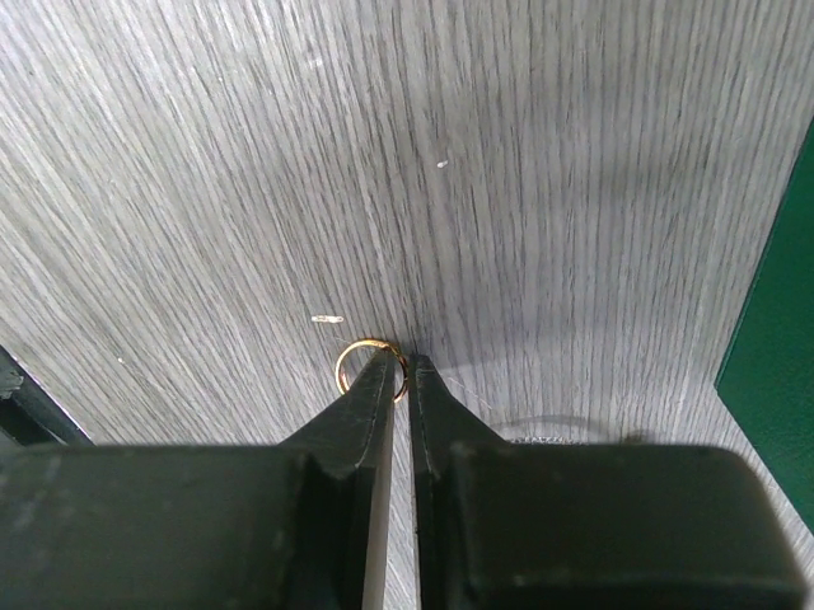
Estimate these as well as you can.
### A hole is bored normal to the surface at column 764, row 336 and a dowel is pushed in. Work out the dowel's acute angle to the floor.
0°

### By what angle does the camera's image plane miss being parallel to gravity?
52°

